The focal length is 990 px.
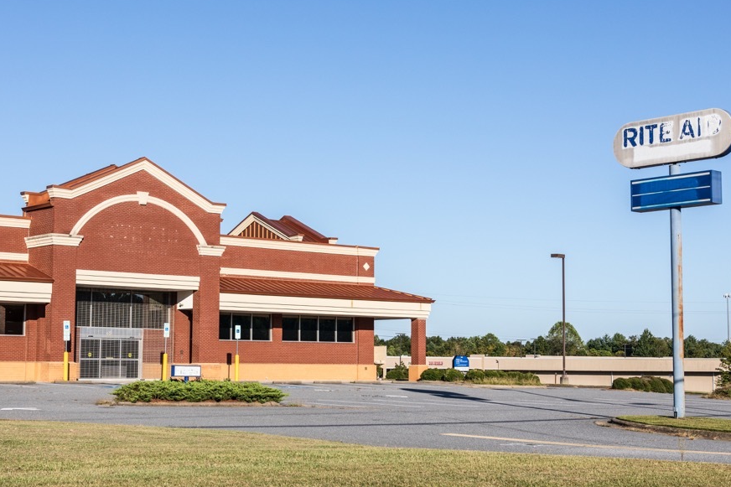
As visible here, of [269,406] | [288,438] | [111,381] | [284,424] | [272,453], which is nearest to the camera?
[272,453]

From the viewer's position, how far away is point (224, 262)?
50.6 m

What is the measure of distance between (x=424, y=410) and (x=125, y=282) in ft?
73.1

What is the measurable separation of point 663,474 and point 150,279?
36481 millimetres

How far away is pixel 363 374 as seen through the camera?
54.4 metres

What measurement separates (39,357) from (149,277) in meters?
6.14

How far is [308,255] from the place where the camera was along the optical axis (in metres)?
54.2

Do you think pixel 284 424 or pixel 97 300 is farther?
pixel 97 300

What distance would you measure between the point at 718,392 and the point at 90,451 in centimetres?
3553

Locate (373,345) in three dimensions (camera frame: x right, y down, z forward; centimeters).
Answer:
(43, 565, 5461)

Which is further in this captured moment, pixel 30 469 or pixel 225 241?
pixel 225 241

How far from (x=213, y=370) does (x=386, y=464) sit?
36.0 m

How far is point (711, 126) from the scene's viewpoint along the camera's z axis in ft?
78.4

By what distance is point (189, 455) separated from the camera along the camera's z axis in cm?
1187

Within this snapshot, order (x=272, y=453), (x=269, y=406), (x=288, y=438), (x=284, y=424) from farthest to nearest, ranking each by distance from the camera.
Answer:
(x=269, y=406) > (x=284, y=424) > (x=288, y=438) > (x=272, y=453)

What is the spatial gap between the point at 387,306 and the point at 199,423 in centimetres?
3389

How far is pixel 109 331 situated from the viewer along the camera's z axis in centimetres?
4511

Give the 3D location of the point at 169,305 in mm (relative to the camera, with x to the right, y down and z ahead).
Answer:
(-9520, 3020, 47524)

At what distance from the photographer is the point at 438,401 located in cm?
3146

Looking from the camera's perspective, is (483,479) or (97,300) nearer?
(483,479)

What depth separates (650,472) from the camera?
35.9ft

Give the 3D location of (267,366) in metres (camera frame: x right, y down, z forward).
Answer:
(-5.00, 6.31, 50.28)

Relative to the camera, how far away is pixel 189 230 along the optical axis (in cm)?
4655
